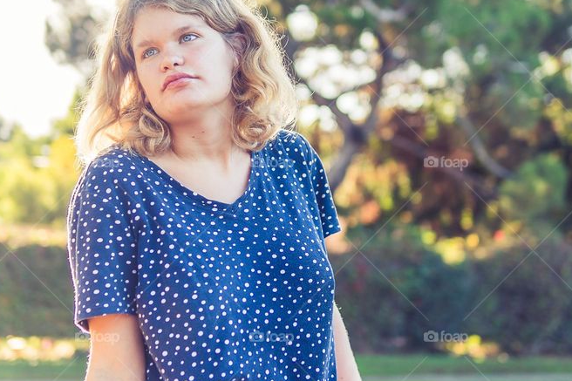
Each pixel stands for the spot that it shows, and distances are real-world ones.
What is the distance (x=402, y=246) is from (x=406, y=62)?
13.3ft

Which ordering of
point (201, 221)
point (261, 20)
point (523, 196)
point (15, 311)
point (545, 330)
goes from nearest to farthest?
point (201, 221), point (261, 20), point (15, 311), point (545, 330), point (523, 196)

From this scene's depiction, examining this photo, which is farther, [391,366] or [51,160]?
[51,160]

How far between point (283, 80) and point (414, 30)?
12.9 meters

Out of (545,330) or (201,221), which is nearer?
(201,221)

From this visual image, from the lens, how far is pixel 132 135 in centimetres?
171

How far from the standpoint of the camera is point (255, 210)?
1718 millimetres

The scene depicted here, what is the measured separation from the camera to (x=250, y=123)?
1.86 metres

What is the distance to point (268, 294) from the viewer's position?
1.64m

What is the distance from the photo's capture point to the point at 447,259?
13548mm

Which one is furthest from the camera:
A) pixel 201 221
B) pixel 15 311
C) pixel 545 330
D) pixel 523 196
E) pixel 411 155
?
pixel 411 155

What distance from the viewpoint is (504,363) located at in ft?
41.9

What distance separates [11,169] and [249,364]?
764 inches

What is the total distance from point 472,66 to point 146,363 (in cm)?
1412

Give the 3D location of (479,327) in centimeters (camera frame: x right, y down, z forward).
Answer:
(276, 195, 1356)

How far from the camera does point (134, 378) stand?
5.12 ft

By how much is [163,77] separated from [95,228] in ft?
1.08

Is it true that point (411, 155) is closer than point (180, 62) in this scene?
No

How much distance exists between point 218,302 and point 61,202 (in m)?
15.4

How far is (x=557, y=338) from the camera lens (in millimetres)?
13864

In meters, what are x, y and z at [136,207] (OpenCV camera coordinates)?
(-0.25, 0.03, 1.57)

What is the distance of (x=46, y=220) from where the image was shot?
17.2 meters

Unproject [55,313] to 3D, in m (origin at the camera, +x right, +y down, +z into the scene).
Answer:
(-2.86, 1.52, 11.59)
